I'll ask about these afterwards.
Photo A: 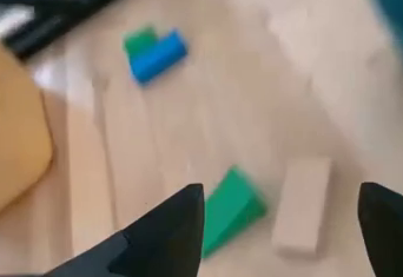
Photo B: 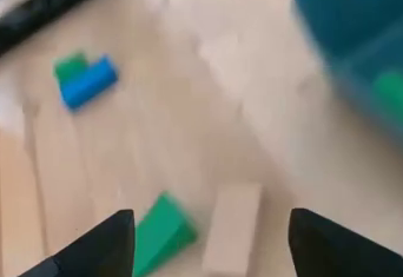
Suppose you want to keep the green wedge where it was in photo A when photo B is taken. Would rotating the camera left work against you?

no

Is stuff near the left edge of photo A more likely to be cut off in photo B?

yes

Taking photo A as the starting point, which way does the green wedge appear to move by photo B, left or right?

left

